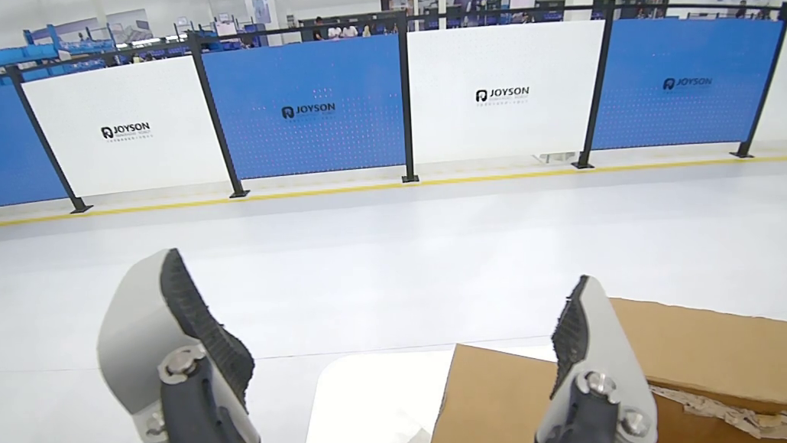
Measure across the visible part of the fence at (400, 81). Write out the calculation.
Real span: about 111.8 cm
Edge pixels: (395, 16), (408, 180)
Span in the image = sqrt((408 - 395)^2 + (180 - 16)^2) = 165 px
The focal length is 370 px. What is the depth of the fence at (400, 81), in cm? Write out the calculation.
Distance = focal length * real span / span in the image = 370 * 111.8 / 165 = 250.7 cm
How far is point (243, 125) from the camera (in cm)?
266.3
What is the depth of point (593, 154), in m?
3.09
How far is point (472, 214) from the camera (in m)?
2.35
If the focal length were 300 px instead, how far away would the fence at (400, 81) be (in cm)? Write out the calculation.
Distance = focal length * real span / span in the image = 300 * 111.8 / 165 = 203.3 cm
